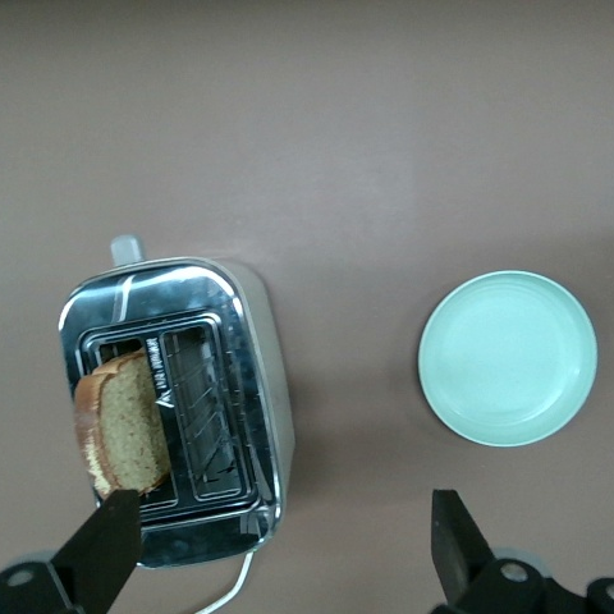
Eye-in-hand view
Operator: If this photo were rotated 90 degrees counterclockwise, would the blue plate at x=507, y=361 end up nearer the top or bottom?
Robot: top
Operator: To reach the blue plate at x=507, y=361 from the image centre, should the gripper move away from or towards the image's left edge?
Robot: away from
